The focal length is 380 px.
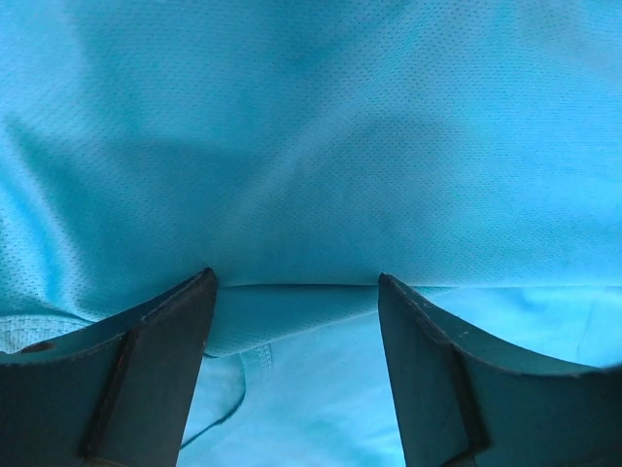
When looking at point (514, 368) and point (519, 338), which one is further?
point (519, 338)

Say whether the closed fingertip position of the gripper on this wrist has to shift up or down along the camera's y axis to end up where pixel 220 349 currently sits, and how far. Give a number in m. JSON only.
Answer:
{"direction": "down", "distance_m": 0.028}

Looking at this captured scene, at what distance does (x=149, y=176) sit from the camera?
0.410 ft

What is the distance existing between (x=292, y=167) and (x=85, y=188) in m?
0.068

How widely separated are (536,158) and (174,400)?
161 mm

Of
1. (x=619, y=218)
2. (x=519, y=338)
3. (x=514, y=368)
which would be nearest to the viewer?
(x=514, y=368)

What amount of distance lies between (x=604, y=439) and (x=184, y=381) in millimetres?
108

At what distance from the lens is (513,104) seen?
0.450 feet

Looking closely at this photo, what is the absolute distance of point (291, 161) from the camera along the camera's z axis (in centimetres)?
13.1

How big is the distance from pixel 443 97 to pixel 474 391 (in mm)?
101

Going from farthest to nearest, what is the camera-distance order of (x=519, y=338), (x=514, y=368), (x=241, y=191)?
1. (x=519, y=338)
2. (x=241, y=191)
3. (x=514, y=368)

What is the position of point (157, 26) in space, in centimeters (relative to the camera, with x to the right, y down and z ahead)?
(-4.1, -5.6, 10.1)

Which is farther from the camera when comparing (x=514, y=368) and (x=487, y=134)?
(x=487, y=134)

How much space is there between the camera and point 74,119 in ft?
0.360

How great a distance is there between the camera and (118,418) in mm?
78

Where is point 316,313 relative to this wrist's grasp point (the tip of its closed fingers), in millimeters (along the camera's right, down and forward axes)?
(9, 15, 10)

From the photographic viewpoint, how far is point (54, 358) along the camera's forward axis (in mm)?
63

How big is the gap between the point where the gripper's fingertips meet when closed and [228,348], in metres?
0.039

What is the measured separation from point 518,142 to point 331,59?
83 millimetres

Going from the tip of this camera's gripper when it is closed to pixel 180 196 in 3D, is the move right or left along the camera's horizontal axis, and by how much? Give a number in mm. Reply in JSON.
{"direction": "left", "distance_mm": 39}

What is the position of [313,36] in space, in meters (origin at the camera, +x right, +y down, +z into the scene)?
(0.001, -0.058, 0.110)

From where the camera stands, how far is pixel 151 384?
0.094 meters

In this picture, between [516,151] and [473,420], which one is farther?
[516,151]

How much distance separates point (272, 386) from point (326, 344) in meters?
0.035

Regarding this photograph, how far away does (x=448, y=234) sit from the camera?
0.533 feet

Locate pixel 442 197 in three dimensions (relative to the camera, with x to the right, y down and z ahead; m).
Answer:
(0.054, -0.015, 0.154)

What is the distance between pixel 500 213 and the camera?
165mm
